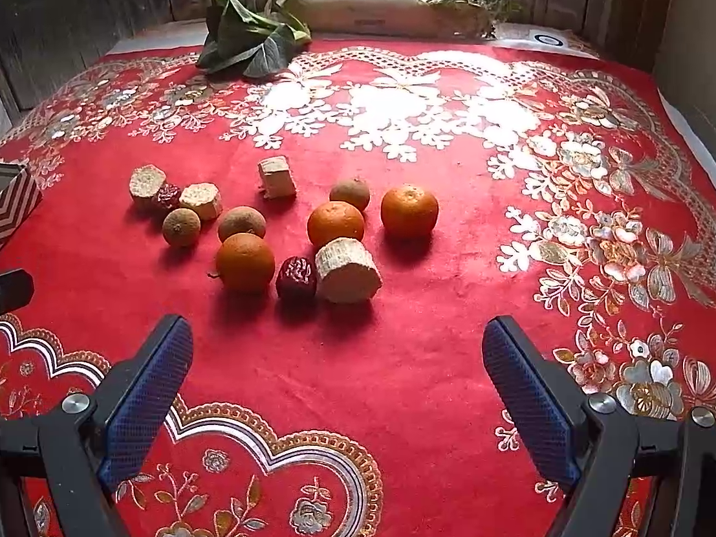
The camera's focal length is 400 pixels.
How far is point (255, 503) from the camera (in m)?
0.133
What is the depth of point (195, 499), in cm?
13.3
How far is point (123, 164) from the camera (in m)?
0.321
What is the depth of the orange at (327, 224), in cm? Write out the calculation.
True span ≈ 3.2 cm
Opposite edges: (307, 229), (362, 216)
Apparent span = √((362 - 307)² + (229 - 216)²) = 57 px
Distance from the camera = focal length × true span / apparent span = 400 × 3.2 / 57 = 22.5 cm
